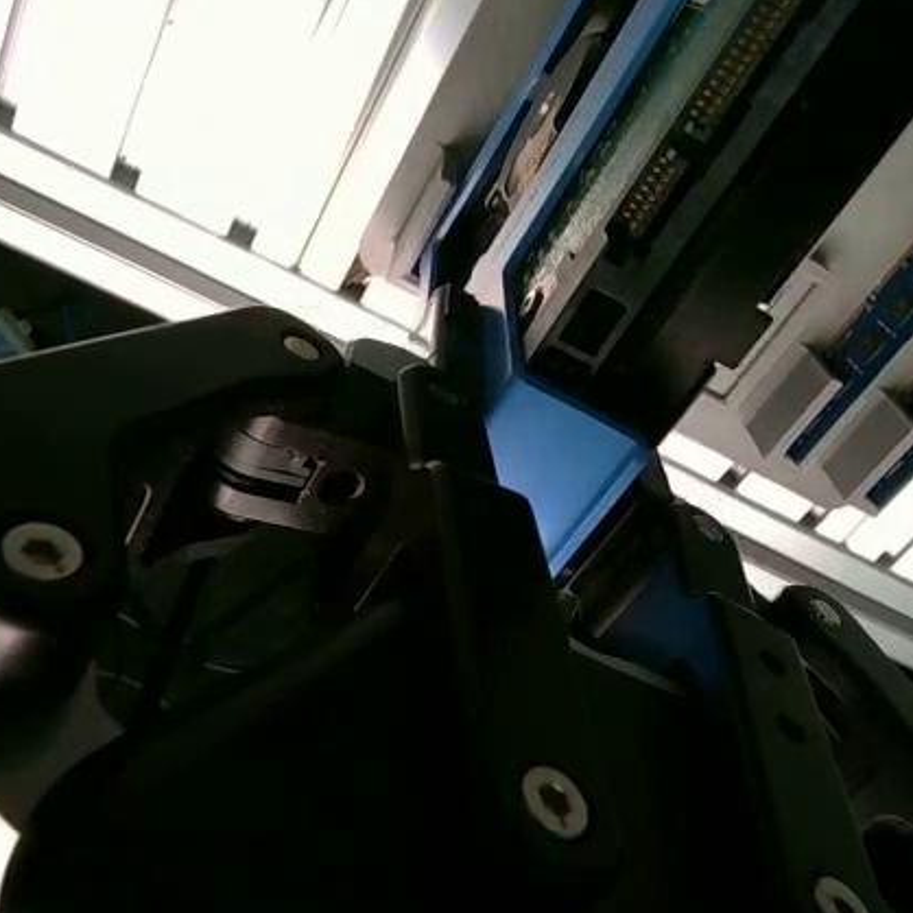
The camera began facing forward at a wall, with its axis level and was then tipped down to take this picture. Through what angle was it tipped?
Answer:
Around 58 deg.
